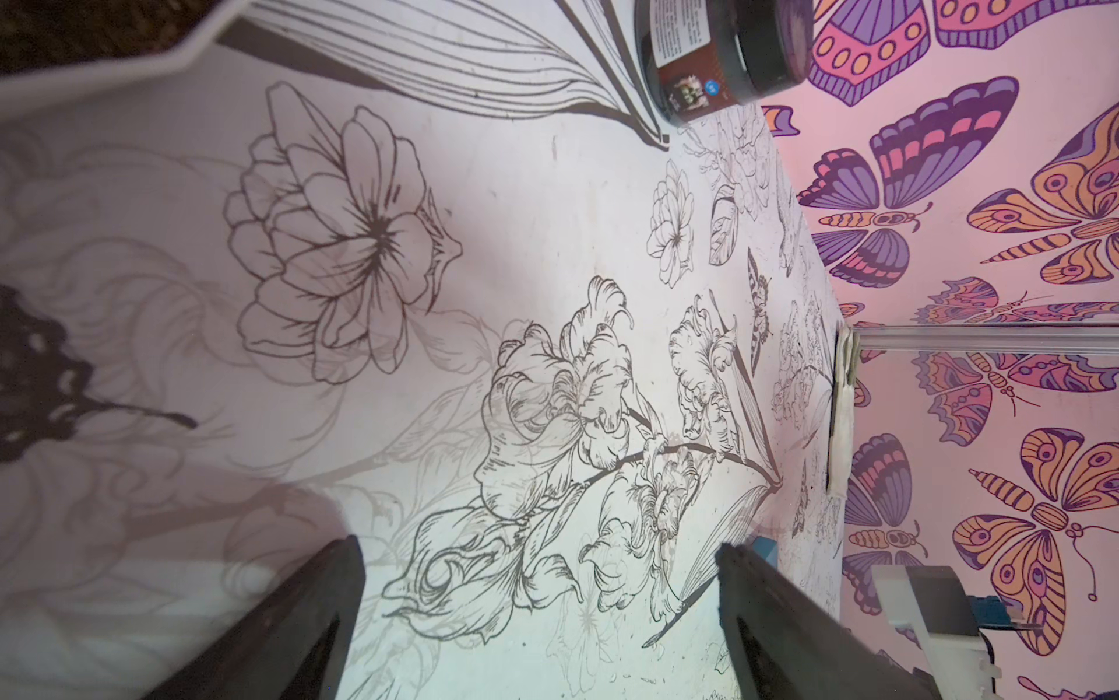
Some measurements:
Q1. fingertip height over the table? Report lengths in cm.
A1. 3.5 centimetres

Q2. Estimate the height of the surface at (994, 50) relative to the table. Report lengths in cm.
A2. 13.6 centimetres

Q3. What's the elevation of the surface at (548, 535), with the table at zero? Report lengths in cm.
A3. 0.0 centimetres

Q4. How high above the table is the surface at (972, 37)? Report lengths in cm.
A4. 12.3 centimetres

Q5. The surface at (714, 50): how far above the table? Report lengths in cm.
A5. 3.4 centimetres

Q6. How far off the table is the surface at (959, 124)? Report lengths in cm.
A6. 12.1 centimetres

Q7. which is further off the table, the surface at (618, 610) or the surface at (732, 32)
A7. the surface at (732, 32)

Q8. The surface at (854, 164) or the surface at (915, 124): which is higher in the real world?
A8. the surface at (915, 124)

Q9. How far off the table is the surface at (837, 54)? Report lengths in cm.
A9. 4.8 centimetres

